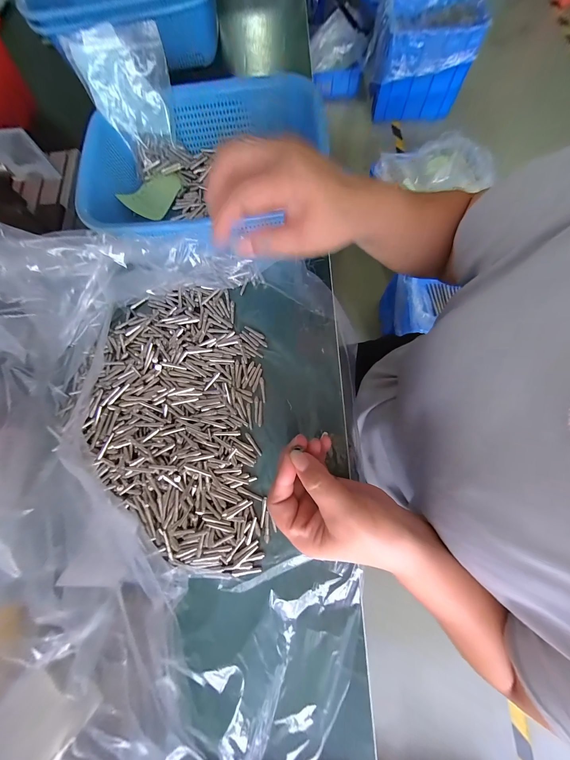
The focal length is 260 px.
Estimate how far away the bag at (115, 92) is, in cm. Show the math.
Opposite edges: (99, 24), (177, 153)
Physical size: about 18.3 cm
Apparent size = sqrt((177 - 99)^2 + (153 - 24)^2) = 151 px
Distance from the camera = focal length * physical size / apparent size = 260 * 18.3 / 151 = 31.5 cm
